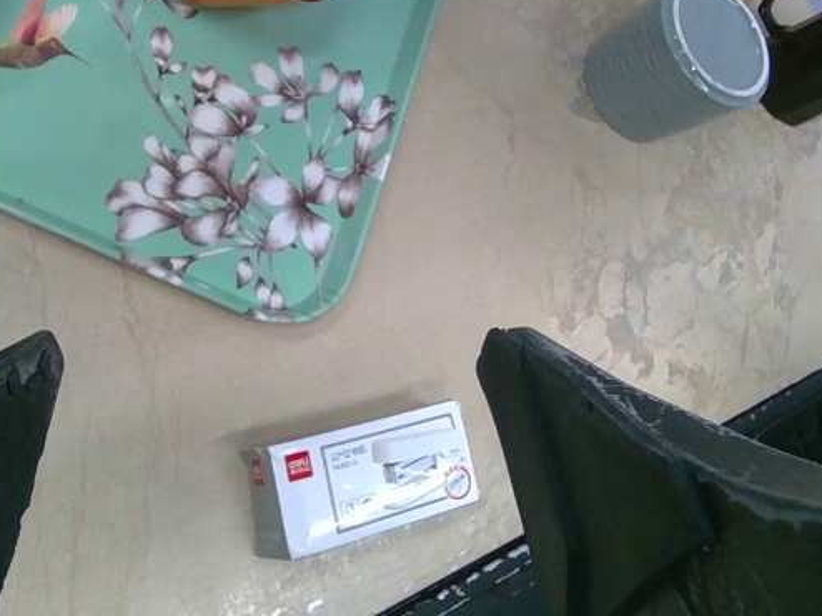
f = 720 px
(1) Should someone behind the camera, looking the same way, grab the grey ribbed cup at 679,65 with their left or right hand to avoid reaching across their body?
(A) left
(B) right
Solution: (B)
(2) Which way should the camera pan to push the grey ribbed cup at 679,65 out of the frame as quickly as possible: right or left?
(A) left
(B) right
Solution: (A)
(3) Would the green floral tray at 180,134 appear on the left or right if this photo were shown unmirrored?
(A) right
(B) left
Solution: (B)
